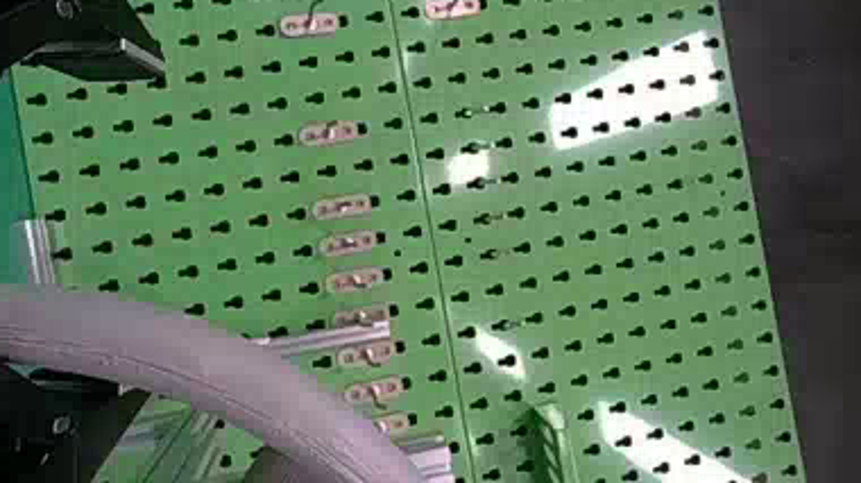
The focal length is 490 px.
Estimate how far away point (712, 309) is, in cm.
72.1
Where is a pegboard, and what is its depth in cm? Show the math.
Pixel: (544, 164)
Edge pixels: (39, 210), (753, 210)
Apparent size = 753 - 39 = 714 px
Physical size: about 100.4 cm
Depth = focal length * physical size / apparent size = 490 * 100.4 / 714 = 68.9 cm
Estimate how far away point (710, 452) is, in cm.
71.3
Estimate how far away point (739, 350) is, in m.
0.72
